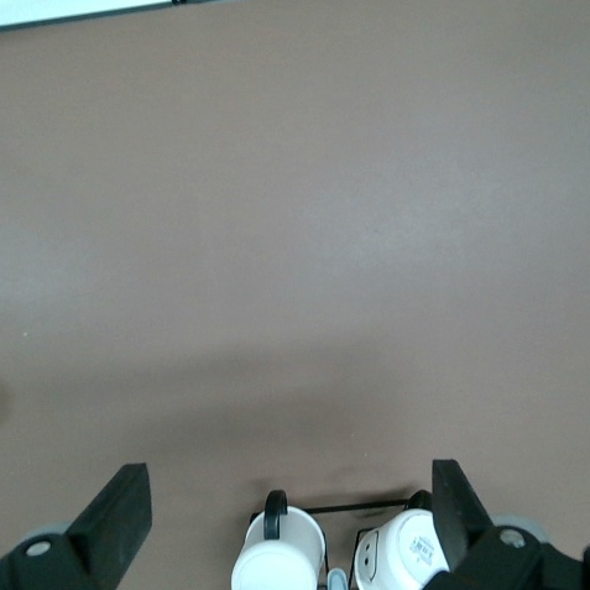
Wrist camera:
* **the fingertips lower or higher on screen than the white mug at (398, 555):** higher
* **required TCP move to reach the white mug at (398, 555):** right 9 cm; down 24 cm; forward 29 cm
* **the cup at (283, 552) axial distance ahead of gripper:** 30 cm
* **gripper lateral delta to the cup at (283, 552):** left 3 cm
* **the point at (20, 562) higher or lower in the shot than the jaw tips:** lower
